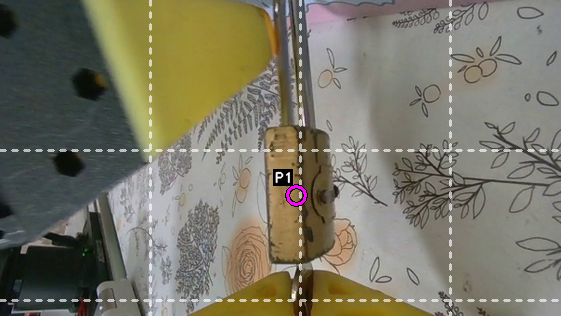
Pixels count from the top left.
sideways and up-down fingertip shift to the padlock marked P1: Left by 0.002 m and up by 0.034 m
